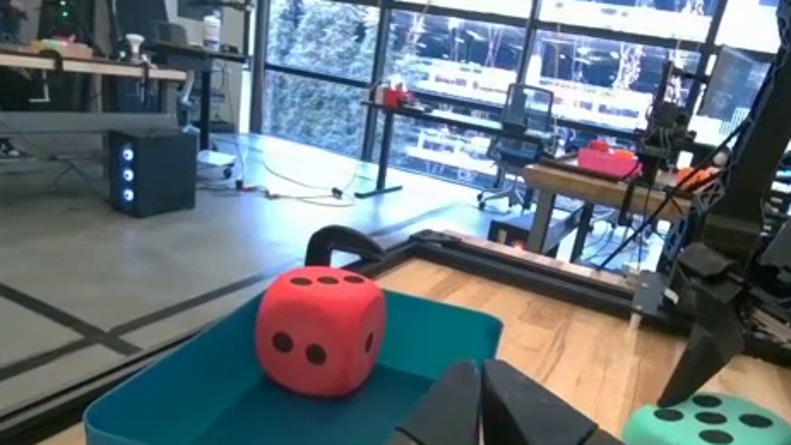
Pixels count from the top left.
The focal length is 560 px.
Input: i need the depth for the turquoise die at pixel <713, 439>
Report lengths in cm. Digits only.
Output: 30
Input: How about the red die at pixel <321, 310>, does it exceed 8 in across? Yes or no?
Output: No.
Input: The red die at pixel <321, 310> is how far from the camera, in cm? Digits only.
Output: 40
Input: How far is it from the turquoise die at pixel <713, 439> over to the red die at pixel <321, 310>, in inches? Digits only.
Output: 10
